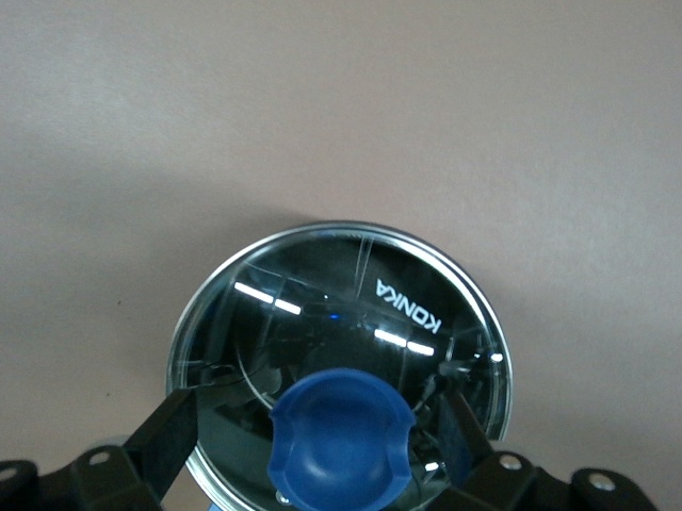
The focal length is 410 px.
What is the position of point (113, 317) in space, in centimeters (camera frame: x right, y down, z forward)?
(-16.1, 4.0, 28.7)

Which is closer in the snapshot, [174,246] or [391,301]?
[391,301]

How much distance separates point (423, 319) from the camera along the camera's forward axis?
23.0 centimetres

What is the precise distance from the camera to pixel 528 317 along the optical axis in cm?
28.7

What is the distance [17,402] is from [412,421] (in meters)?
0.299

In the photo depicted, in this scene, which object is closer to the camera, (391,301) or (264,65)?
(391,301)

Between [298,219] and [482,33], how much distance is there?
0.170 m

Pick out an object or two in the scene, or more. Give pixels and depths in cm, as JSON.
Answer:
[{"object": "blue knob", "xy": [341, 442], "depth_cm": 16.0}]

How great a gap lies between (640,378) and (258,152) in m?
0.311

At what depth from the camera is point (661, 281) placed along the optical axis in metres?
0.284

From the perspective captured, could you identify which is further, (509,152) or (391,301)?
(509,152)

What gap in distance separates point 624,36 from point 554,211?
119 millimetres

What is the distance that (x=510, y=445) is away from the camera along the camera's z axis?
0.297m

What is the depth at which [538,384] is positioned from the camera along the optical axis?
0.960 feet

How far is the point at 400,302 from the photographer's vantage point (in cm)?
23.3

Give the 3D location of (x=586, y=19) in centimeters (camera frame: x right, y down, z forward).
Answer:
(15.6, -15.5, 26.4)

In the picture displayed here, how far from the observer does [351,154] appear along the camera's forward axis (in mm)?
274

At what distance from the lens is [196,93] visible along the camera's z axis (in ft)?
0.883
